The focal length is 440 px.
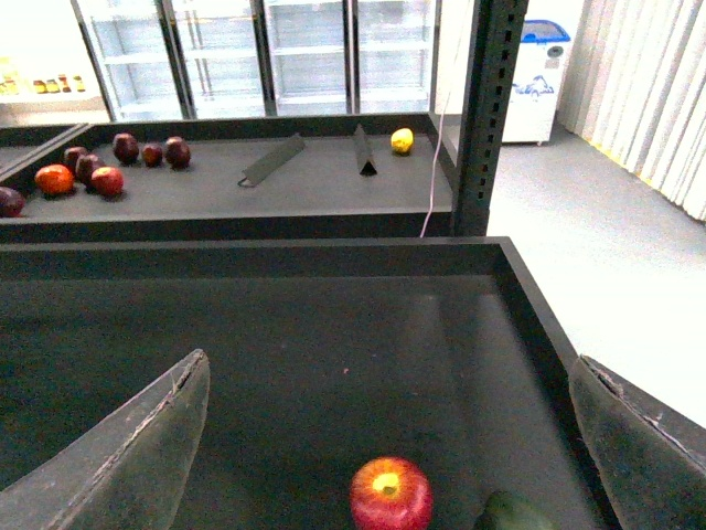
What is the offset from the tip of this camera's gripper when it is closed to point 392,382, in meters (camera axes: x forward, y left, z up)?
(0.518, -0.046, -0.136)

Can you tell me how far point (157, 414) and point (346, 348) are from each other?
1.990 feet

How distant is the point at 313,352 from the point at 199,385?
58.6 cm

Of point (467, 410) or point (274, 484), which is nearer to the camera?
point (274, 484)

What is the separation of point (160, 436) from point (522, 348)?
0.659 m

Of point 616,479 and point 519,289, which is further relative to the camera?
point 519,289

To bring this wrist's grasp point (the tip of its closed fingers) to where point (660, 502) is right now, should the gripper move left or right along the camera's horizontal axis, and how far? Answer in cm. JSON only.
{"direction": "right", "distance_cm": 4.5}

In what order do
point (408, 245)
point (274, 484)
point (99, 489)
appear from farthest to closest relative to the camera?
1. point (408, 245)
2. point (274, 484)
3. point (99, 489)

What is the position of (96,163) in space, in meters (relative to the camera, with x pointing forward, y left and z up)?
(1.203, 0.710, 0.293)

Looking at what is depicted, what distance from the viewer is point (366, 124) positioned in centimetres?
150.1

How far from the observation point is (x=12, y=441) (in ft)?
1.755

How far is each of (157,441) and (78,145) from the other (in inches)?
64.54

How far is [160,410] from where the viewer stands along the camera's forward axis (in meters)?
0.078

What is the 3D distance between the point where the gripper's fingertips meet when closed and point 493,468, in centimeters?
47.9

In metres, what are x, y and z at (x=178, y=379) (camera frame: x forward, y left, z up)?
(0.085, 0.034, -0.021)

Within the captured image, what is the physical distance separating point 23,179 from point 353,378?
112.3 cm

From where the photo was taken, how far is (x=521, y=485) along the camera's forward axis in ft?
1.596

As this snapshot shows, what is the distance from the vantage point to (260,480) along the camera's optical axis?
1.636ft

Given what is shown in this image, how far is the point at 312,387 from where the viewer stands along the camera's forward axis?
614 millimetres

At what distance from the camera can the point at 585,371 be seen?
0.095m

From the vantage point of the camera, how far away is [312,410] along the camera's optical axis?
0.581m

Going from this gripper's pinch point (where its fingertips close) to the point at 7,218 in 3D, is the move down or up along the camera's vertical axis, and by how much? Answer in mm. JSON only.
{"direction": "up", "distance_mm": 145}

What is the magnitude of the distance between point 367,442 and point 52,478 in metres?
0.514

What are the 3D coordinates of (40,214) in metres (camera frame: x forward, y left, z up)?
(1.079, 0.777, 0.137)

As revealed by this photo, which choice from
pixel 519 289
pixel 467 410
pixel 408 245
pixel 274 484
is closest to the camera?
pixel 274 484

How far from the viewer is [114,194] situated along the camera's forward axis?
1166 mm

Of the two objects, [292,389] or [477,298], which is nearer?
[292,389]
